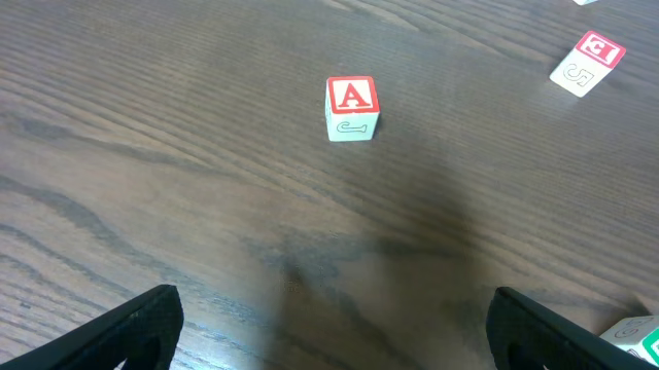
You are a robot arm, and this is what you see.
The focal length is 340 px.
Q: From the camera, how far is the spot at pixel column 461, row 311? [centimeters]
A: 18cm
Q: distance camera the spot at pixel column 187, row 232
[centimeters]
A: 19cm
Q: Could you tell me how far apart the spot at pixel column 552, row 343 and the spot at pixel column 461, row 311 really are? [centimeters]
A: 12cm
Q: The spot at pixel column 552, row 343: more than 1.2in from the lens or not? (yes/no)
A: Yes
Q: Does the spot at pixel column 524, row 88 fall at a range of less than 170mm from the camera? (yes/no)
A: No
